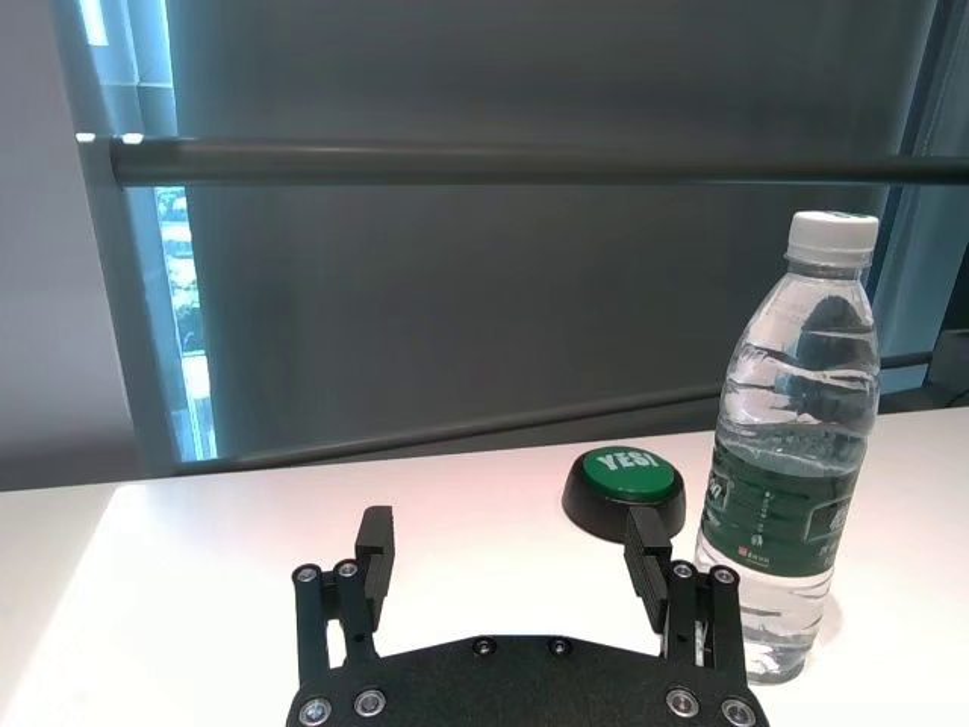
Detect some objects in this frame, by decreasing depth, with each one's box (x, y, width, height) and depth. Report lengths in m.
- gray window blind: [168, 0, 763, 454]; 0.914 m
- gray metal rail: [109, 138, 860, 48]; 0.548 m
- green button: [583, 445, 92, 58]; 0.410 m
- clear plastic water bottle: [695, 212, 185, 471]; 0.246 m

